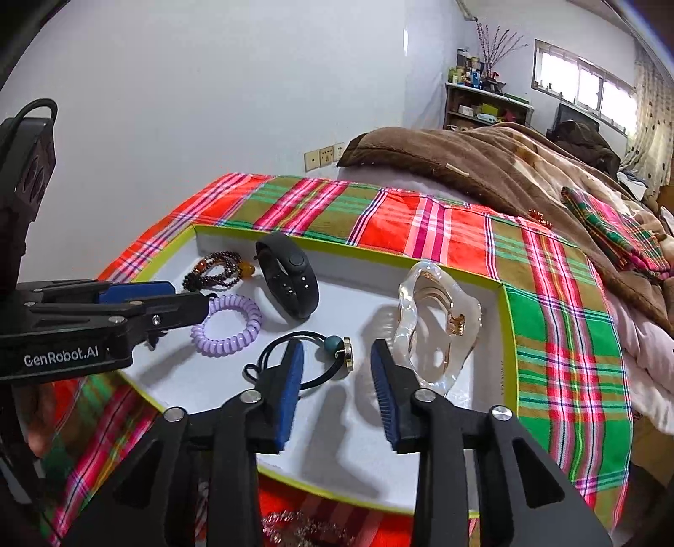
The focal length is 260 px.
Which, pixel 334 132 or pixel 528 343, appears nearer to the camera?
pixel 528 343

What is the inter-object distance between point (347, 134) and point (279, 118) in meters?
0.426

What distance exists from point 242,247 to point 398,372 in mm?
179

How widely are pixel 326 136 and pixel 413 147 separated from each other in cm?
84.4

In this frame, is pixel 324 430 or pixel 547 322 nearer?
pixel 324 430

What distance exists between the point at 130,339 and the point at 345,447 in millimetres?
117

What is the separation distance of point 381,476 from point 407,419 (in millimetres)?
69

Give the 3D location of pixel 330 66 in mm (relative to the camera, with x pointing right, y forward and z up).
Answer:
(-22, 849, 955)

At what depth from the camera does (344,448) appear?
11.9 cm

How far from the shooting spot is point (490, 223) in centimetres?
26.4

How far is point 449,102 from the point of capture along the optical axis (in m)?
1.661

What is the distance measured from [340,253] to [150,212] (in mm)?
823

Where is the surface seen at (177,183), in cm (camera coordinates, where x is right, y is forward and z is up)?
(-53.3, 71.5, 33.4)

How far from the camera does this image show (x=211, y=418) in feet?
0.228

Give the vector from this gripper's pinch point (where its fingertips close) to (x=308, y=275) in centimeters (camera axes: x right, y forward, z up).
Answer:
(-1.7, 2.3, 4.0)

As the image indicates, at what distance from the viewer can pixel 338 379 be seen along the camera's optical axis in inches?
5.84

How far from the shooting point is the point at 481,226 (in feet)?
0.845

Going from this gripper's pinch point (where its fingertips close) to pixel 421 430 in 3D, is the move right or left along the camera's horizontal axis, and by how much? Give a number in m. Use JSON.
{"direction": "right", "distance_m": 0.025}

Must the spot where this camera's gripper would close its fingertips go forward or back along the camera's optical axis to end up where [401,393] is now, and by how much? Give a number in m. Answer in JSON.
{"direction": "back", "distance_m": 0.047}

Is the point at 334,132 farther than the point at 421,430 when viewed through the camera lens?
Yes

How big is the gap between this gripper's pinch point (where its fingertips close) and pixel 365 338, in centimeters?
4.3

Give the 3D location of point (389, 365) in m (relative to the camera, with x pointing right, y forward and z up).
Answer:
(0.022, 0.097, -0.033)

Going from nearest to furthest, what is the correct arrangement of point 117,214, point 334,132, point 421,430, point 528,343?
point 421,430
point 528,343
point 117,214
point 334,132

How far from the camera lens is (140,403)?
0.131 meters

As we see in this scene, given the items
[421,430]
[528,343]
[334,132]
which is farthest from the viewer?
[334,132]

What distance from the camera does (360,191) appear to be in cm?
30.7

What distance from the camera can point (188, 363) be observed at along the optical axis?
0.155 metres
